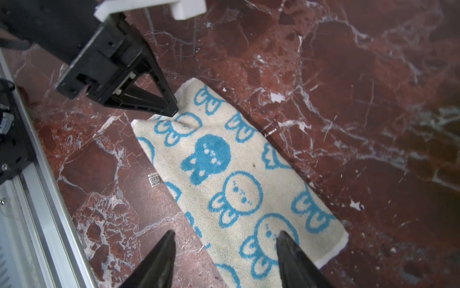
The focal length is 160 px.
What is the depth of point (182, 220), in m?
0.21
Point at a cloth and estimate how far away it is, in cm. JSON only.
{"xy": [238, 191], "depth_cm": 19.9}
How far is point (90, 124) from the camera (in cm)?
27.0
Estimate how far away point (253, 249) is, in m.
0.18
